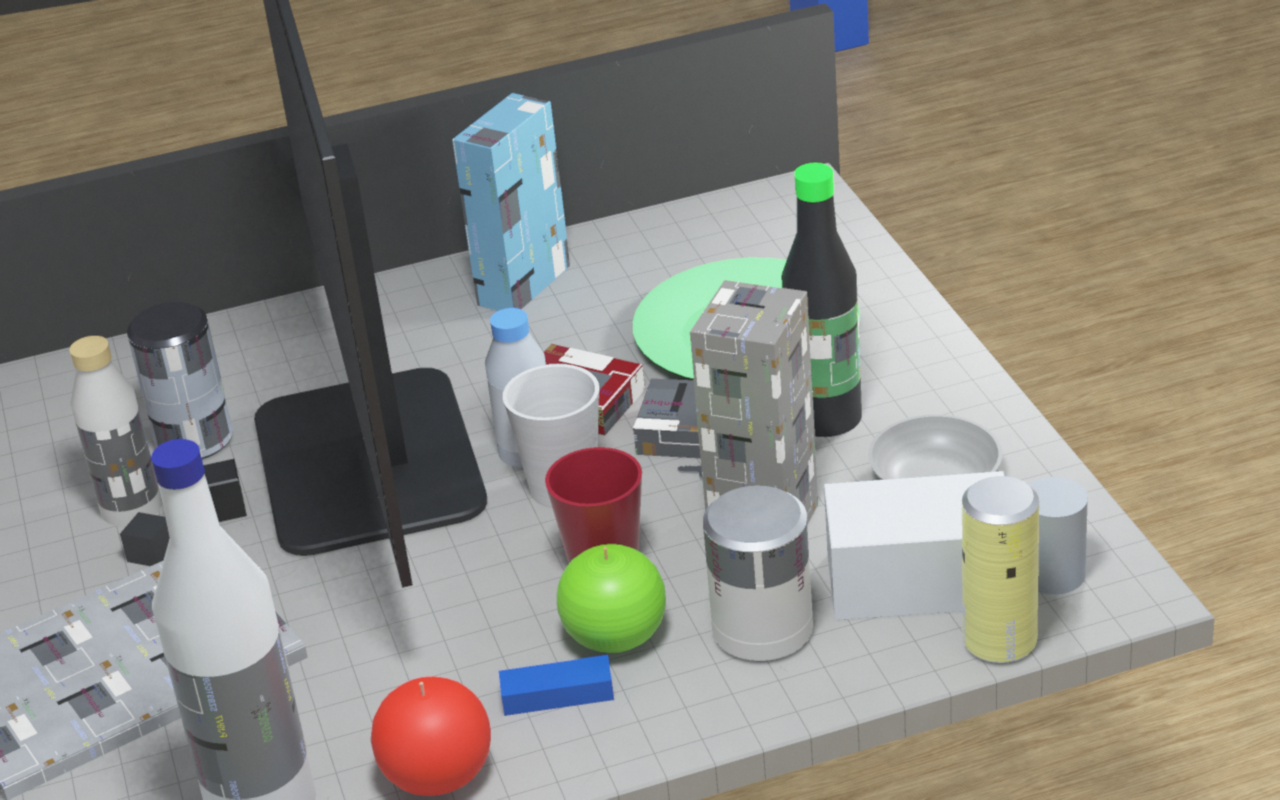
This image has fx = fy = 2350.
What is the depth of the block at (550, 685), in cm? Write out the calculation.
Real size: about 7.9 cm
Edges: (501, 693), (611, 677)
Apparent size = sqrt((611 - 501)^2 + (693 - 677)^2) = 111 px
Distance = focal length * real size / apparent size = 2350 * 7.9 / 111 = 167.3 cm
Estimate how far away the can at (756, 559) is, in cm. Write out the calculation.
Real size: about 12.7 cm
Edges: (752, 486), (763, 660)
Apparent size = sqrt((763 - 752)^2 + (660 - 486)^2) = 174 px
Distance = focal length * real size / apparent size = 2350 * 12.7 / 174 = 171.5 cm
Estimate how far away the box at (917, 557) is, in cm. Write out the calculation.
Real size: about 10.0 cm
Edges: (912, 478), (922, 613)
Apparent size = sqrt((922 - 912)^2 + (613 - 478)^2) = 135 px
Distance = focal length * real size / apparent size = 2350 * 10.0 / 135 = 174.1 cm
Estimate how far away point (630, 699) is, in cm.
168.4
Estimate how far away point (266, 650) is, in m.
1.527
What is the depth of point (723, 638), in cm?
170.6
